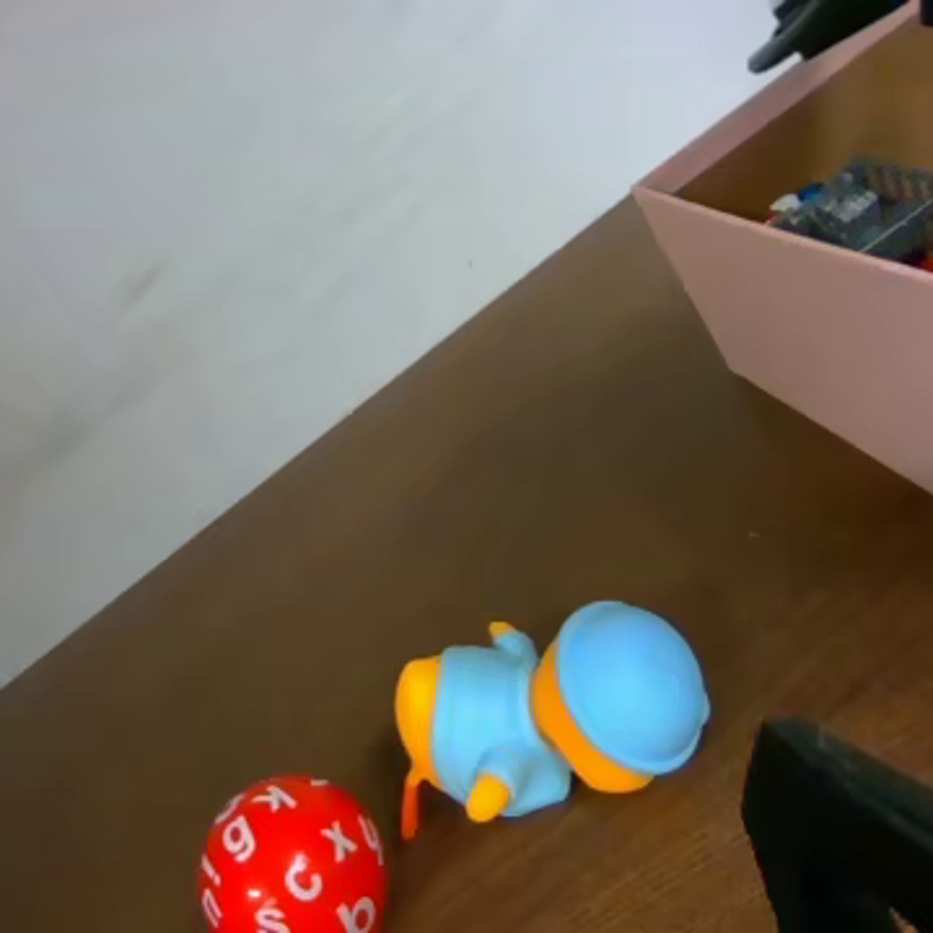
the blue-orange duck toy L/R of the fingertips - Right
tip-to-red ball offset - Left: 0.02 metres / down: 0.16 metres / forward: 0.11 metres
